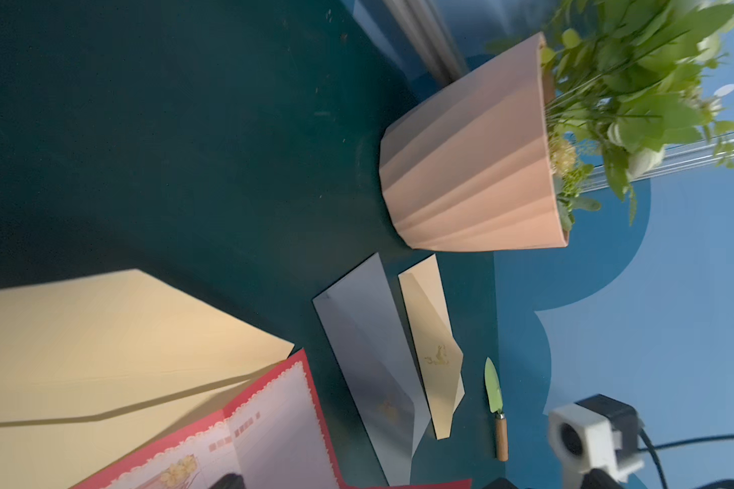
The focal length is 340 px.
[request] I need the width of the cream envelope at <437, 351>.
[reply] ~50 mm
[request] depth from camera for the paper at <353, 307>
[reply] ~327 mm
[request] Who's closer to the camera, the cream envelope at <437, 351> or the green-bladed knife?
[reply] The cream envelope
